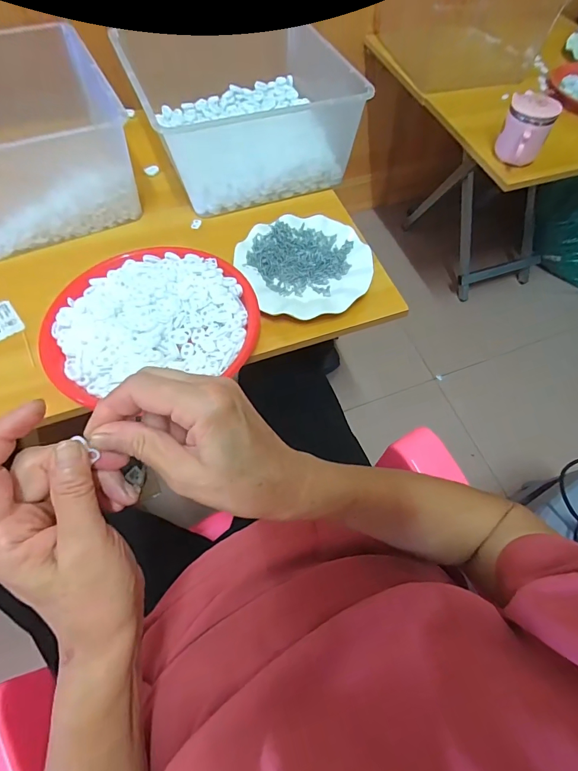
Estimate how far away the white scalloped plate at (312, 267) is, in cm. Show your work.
Edge pixels: (233, 265), (374, 265)
Real span ≈ 19.0 cm
Apparent span = 374 - 233 = 141 px
Focal length ≈ 400 px
Distance = focal length · real span / apparent span = 400 · 19.0 / 141 = 53.9 cm
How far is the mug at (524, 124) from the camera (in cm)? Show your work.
Edge pixels: (542, 92), (506, 164)
Real span ≈ 13.7 cm
Apparent span = √((542 - 506)² + (164 - 92)²) = 80 px
Distance = focal length · real span / apparent span = 400 · 13.7 / 80 = 68.5 cm
